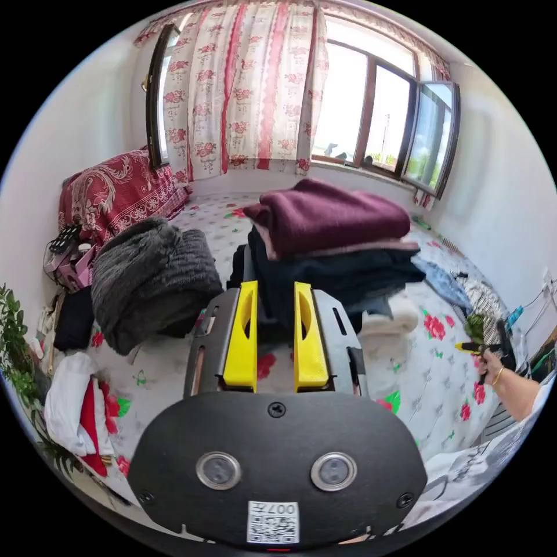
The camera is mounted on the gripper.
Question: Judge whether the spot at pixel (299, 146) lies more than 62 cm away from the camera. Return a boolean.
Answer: True

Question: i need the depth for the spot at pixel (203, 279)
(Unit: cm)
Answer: 35 cm

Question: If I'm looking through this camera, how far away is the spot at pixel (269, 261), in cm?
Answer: 24 cm

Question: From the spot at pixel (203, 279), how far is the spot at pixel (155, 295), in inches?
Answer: 5 in

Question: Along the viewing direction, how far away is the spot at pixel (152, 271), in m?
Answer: 0.29 m

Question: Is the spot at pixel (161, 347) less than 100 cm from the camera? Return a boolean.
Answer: True

